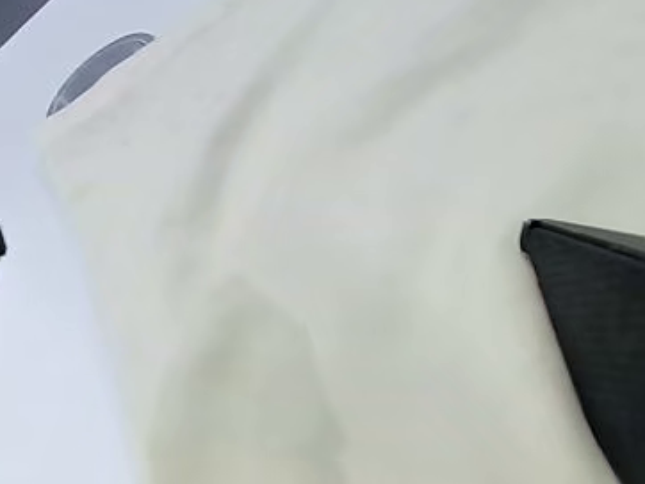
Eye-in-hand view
Estimate the camera's range to point (590, 143).
A: 113 mm
B: 70 mm
A
Estimate the camera's range to point (184, 452).
A: 35 mm
B: 65 mm
C: 119 mm
C
Estimate the camera's range to point (257, 260).
A: 30 mm
B: 65 mm
C: 144 mm
C
Estimate the camera's range to point (592, 273).
A: 53 mm
B: 77 mm
B
Estimate the camera's range to point (180, 358).
A: 91 mm
B: 202 mm
C: 136 mm
C
